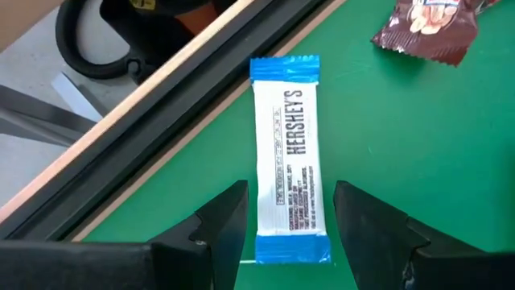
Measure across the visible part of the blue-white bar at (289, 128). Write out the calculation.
Actual size ≈ 9.4 cm
Opposite edges: (287, 56), (293, 262)
Size in pixels = √((293 − 287)² + (262 − 56)²) = 206 px
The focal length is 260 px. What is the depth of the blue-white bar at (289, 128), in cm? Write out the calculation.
Depth = focal length × actual size ÷ size in pixels = 260 × 9.4 ÷ 206 = 11.9 cm
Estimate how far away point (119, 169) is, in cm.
11.7
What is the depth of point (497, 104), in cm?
12.7
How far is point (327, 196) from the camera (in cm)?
12.4
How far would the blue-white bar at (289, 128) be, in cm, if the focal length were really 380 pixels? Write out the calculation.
Depth = focal length × actual size ÷ size in pixels = 380 × 9.4 ÷ 206 = 17.3 cm
